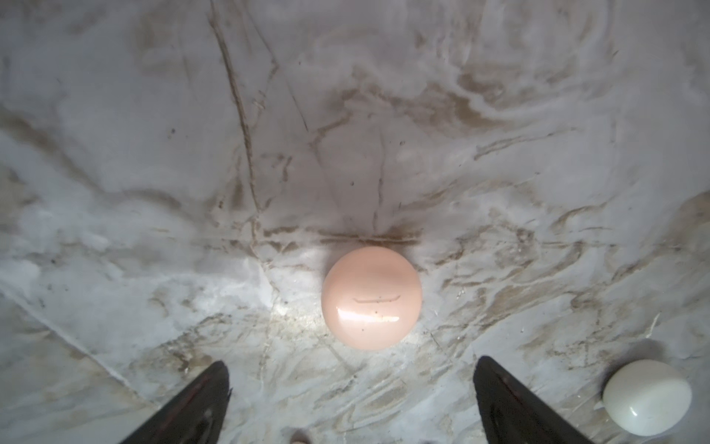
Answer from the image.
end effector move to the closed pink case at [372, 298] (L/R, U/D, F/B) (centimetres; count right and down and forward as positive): (1.1, -1.3, 2.7)
